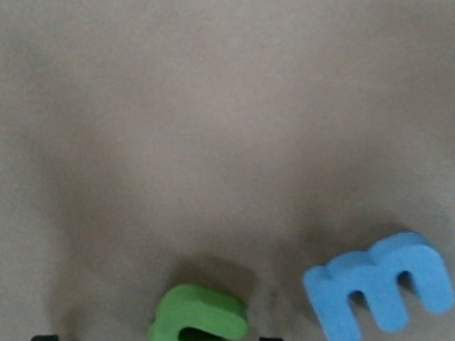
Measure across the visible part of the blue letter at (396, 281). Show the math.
Real span ≈ 3.5 cm
Endpoints: (315, 313), (443, 264)
Apparent span = √((443 − 315)² + (313 − 264)²) = 137 px
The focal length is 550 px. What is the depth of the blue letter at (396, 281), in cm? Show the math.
Depth = focal length × real span / apparent span = 550 × 3.5 / 137 = 14.1 cm
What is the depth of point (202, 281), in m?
0.149
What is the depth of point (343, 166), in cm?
13.9
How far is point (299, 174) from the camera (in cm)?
14.0
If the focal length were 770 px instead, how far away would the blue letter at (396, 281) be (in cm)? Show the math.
Depth = focal length × real span / apparent span = 770 × 3.5 / 137 = 19.7 cm
